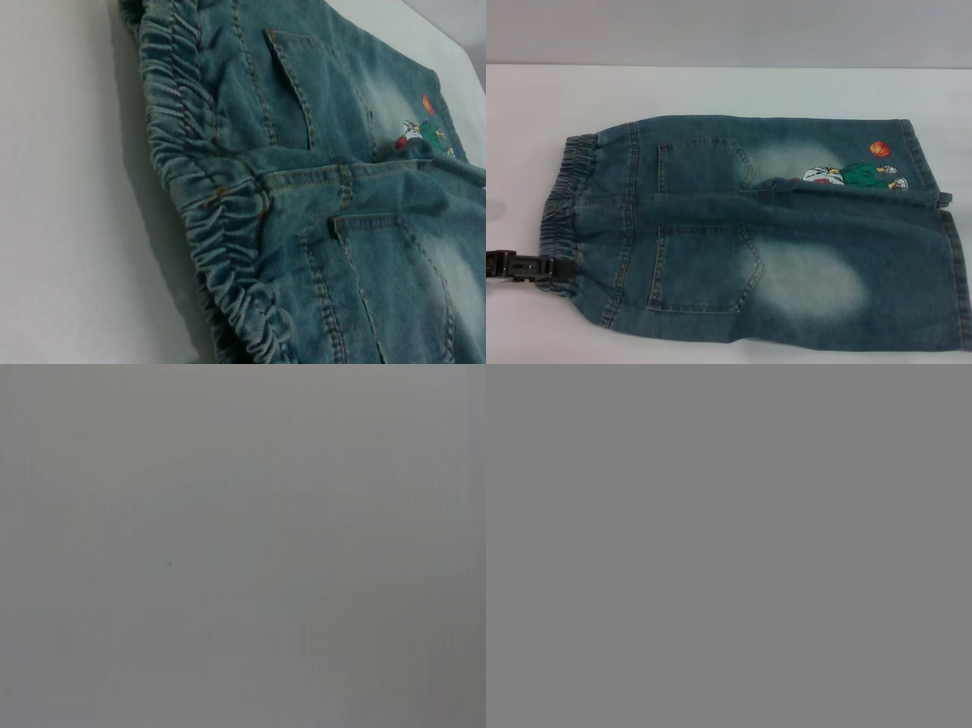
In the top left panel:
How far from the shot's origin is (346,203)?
25.5cm

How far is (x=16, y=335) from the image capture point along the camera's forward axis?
0.474 feet

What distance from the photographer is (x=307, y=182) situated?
224 millimetres

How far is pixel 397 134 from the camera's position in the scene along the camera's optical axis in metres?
0.441

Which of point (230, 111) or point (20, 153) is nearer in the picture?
point (20, 153)

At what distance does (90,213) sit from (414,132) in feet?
1.286

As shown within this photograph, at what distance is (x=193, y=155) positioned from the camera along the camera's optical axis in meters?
0.201

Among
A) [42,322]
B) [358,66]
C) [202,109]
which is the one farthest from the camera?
[358,66]

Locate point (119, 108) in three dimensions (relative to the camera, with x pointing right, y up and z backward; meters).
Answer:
(-0.052, 0.034, -0.206)

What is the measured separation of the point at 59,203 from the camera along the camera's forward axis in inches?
6.70

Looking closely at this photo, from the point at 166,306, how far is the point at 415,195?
22.1 centimetres

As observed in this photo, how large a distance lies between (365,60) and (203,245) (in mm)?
330

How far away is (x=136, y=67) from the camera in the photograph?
223mm

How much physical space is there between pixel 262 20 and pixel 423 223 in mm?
203

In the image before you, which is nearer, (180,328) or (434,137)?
(180,328)

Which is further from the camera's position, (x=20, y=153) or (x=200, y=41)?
(x=200, y=41)

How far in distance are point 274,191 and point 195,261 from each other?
4.8cm

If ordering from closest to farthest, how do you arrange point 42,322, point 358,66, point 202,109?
1. point 42,322
2. point 202,109
3. point 358,66

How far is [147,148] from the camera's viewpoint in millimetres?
209

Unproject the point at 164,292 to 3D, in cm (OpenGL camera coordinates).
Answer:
(-3.0, -4.4, -18.9)

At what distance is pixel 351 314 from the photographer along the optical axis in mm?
250

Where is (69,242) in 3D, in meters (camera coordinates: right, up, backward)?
(-0.061, -0.021, -0.168)

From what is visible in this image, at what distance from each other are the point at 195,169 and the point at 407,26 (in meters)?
0.532
